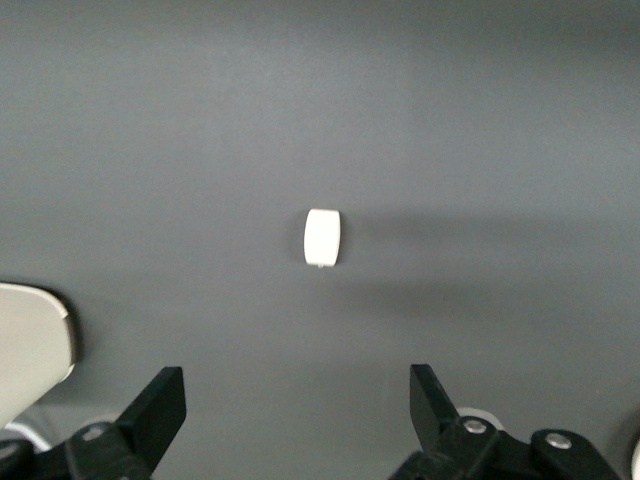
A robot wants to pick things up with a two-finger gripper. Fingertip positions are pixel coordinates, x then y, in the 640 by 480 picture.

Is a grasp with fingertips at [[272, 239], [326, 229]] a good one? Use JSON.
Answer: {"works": false, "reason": "finger_hits_object"}

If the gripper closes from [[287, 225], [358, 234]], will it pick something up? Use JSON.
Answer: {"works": true}

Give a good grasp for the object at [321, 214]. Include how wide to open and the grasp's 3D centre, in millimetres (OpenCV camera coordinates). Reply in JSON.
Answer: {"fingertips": [[296, 233], [348, 237]], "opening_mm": 59, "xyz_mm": [-1, -10, 442]}

